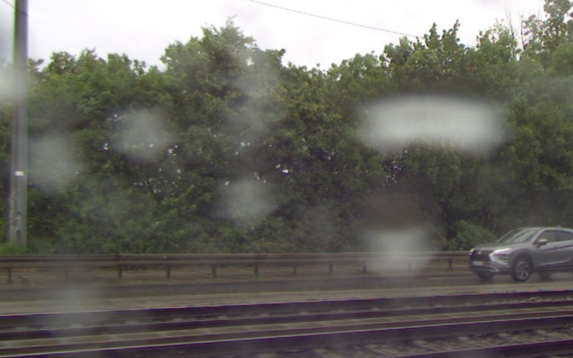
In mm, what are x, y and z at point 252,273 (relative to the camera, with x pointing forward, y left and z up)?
(20359, 987, -2745)

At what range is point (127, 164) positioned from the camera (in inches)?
909

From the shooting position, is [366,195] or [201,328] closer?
[201,328]

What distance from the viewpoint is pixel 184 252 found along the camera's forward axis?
76.2 feet

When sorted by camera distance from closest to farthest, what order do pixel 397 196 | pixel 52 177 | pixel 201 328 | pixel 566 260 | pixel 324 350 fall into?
pixel 324 350
pixel 201 328
pixel 566 260
pixel 52 177
pixel 397 196

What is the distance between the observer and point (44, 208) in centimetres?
2436

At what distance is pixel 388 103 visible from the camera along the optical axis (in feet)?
95.3

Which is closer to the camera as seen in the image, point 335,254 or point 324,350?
point 324,350

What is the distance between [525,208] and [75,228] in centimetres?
2066

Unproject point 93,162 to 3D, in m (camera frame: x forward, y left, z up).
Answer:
(22.78, 6.19, 0.46)

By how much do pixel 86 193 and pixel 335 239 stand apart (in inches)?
353

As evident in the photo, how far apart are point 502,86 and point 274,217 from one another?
17633 millimetres

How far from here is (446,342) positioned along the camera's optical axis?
7.95m

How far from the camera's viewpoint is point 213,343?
25.1 ft

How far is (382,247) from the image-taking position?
26941mm

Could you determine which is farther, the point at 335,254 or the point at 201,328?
the point at 335,254

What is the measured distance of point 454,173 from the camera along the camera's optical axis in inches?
1135

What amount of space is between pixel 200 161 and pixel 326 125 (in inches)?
215

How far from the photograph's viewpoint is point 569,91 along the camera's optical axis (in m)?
32.9

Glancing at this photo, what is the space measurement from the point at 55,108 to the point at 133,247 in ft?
17.4

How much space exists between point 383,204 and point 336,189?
246cm

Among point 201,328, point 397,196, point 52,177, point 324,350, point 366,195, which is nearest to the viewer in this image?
point 324,350

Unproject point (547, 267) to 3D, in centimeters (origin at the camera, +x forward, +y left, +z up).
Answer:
(2011, -808, -260)
